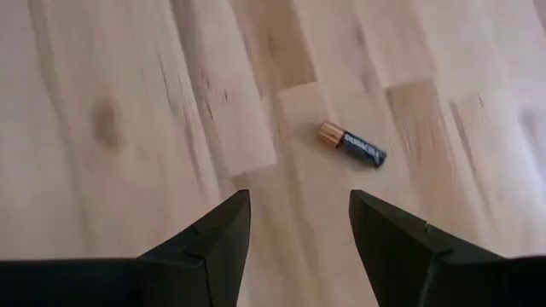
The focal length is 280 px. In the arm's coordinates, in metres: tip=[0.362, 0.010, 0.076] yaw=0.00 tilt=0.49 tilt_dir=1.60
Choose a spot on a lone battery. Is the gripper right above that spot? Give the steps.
Lone battery: pixel (353, 144)
Spot straight below the gripper: (295, 197)
Error right in the picture ≈ 0.041 m
Error up in the picture ≈ 0.037 m
Picture right, in the arm's axes = (cos(yaw), sin(yaw)) = (cos(0.00), sin(0.00)) = (1.000, 0.000)
Picture up, in the arm's axes = (-sin(yaw), cos(yaw)) = (0.000, 1.000)
Move = error right · picture right + error up · picture up = 0.041 · (1.000, 0.000) + 0.037 · (0.000, 1.000) = (0.041, 0.037) m
Target = tip + move = (0.362, 0.010) + (0.041, 0.037) = (0.403, 0.047) m
Distance to move = √(0.041² + 0.037²) = 0.055 m
Lined up (within 0.02 m)? 0.055 ≥ 0.02, so no
